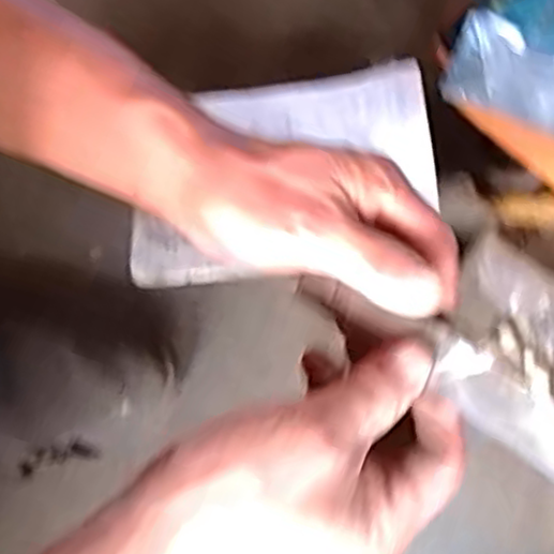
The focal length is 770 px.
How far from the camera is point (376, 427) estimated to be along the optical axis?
300 mm

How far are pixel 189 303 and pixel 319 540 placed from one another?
34.0 cm

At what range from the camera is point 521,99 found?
446mm

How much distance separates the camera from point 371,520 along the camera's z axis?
0.288 metres

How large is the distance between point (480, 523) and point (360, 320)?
0.257 meters

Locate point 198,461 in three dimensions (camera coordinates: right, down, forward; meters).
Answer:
(-0.024, 0.063, 0.288)

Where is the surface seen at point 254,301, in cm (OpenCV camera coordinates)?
(-1.4, 1.7, 62.5)

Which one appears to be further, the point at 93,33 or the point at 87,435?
the point at 87,435

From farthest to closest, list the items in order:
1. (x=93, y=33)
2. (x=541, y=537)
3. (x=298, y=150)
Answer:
(x=541, y=537) > (x=93, y=33) > (x=298, y=150)

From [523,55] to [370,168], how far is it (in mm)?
163

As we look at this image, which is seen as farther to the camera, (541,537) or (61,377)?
(61,377)

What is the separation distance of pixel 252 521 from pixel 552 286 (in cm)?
33.0

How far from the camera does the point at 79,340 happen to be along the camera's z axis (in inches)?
22.65

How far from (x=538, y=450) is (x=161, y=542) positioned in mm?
138

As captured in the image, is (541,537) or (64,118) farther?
(541,537)

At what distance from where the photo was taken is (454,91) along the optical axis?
0.460 meters

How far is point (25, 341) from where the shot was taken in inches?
22.56

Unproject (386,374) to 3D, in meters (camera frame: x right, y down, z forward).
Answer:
(0.044, 0.038, 0.305)

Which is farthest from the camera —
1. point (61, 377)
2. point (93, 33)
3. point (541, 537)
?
point (61, 377)

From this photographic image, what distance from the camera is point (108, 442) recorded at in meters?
0.565

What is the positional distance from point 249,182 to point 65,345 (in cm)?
29.7

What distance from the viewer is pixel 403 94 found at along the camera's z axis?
21.34 inches

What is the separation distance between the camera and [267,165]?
0.315 metres
